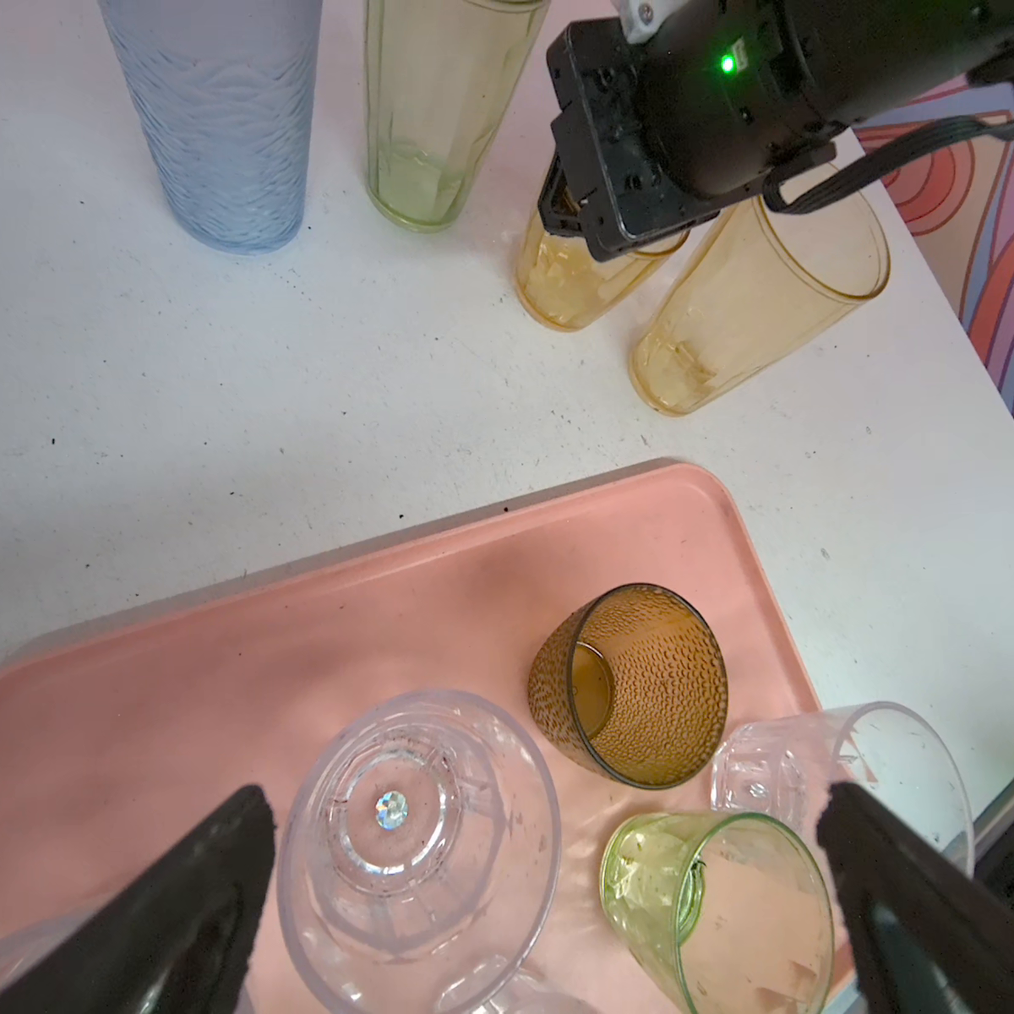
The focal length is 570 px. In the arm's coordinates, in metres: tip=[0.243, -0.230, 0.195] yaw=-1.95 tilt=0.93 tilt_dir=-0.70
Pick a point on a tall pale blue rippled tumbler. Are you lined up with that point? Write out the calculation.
Tall pale blue rippled tumbler: at (218, 61)
Where the gripper would land, going straight down: (381, 784)
Gap right in the image ≈ -0.098 m
Gap up in the image ≈ 0.231 m
Image right, in the arm's axes = (cos(yaw), sin(yaw)) = (cos(-1.95), sin(-1.95)) = (-0.370, -0.929)
Image up, in the arm's axes = (-sin(yaw), cos(yaw)) = (0.929, -0.370)
Move = gap right * image right + gap up * image up = -0.098 * (-0.370, -0.929) + 0.231 * (0.929, -0.370) = (0.251, 0.006) m
Goal = tip + move = (0.243, -0.230) + (0.251, 0.006) = (0.494, -0.224) m
Distance to move = sqrt(0.251^2 + 0.006^2) = 0.251 m
Lined up (within 0.02 m)? 0.251 >= 0.02, so no
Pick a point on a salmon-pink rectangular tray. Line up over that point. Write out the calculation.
Salmon-pink rectangular tray: at (100, 744)
Where the gripper would land, going straight down: (381, 784)
Gap right in the image ≈ -0.106 m
Gap up in the image ≈ 0.016 m
Image right, in the arm's axes = (cos(yaw), sin(yaw)) = (cos(-1.95), sin(-1.95)) = (-0.370, -0.929)
Image up, in the arm's axes = (-sin(yaw), cos(yaw)) = (0.929, -0.370)
Move = gap right * image right + gap up * image up = -0.106 * (-0.370, -0.929) + 0.016 * (0.929, -0.370) = (0.054, 0.093) m
Goal = tip + move = (0.243, -0.230) + (0.054, 0.093) = (0.297, -0.137) m
Distance to move = sqrt(0.054^2 + 0.093^2) = 0.108 m
Lined up already (within 0.02 m)? 0.108 >= 0.02, so no
